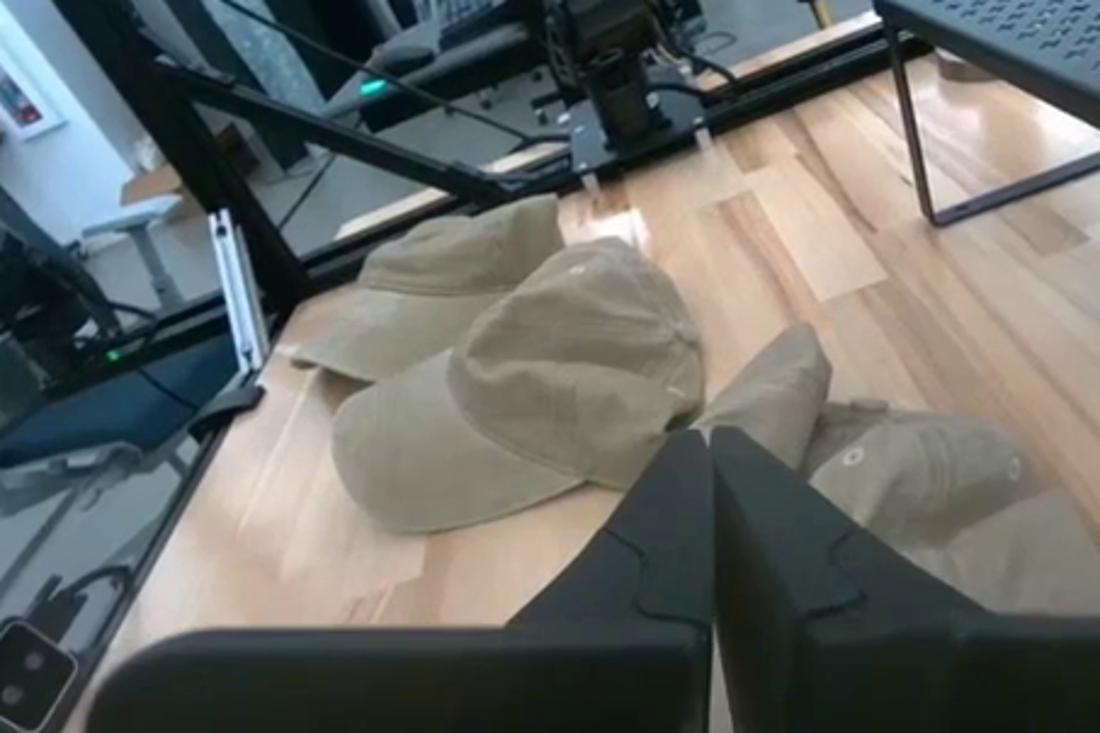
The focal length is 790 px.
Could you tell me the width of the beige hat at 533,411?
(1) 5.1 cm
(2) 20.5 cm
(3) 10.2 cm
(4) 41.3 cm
3
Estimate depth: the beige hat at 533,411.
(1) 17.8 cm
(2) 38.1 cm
2
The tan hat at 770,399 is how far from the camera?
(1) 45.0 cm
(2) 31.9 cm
2
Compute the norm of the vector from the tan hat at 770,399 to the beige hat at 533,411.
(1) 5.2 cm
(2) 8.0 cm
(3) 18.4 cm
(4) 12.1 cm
4
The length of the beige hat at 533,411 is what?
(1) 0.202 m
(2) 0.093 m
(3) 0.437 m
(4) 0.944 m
1
